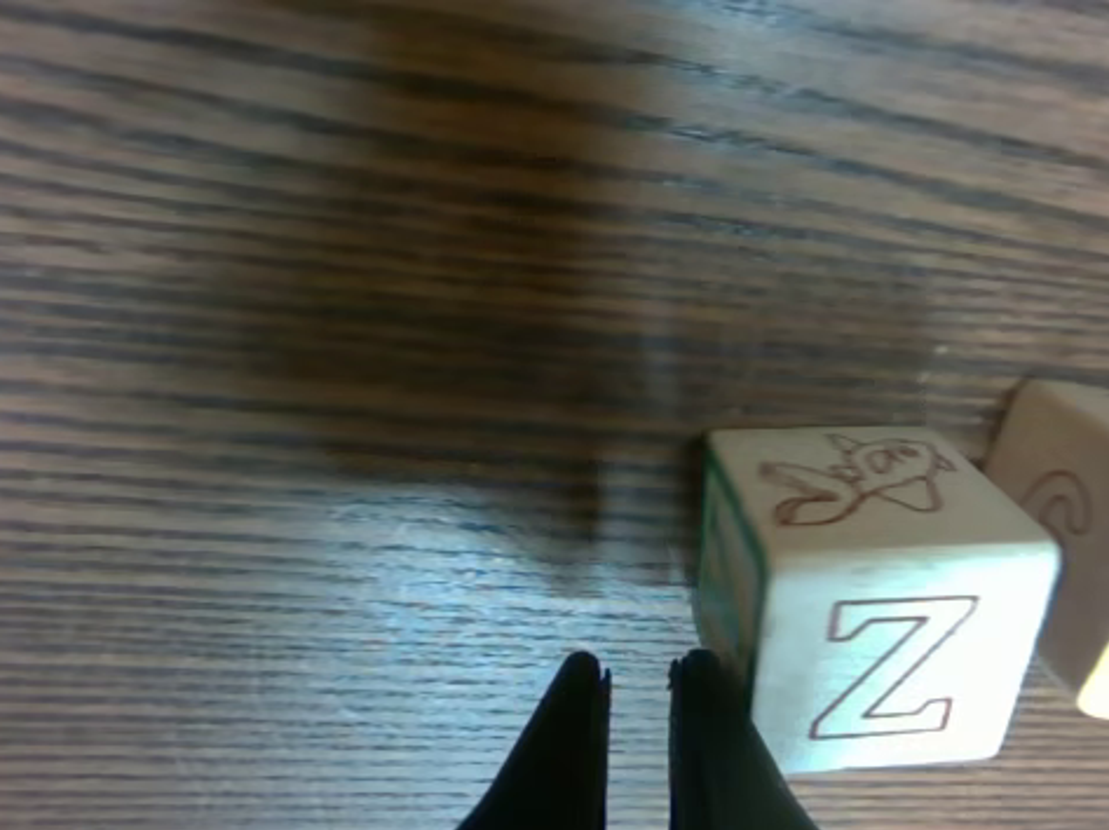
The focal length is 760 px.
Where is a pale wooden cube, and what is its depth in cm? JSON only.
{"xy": [878, 570], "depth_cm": 7.3}
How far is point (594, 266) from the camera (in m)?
0.088
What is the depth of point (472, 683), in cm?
11.2
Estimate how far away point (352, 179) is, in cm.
8.2
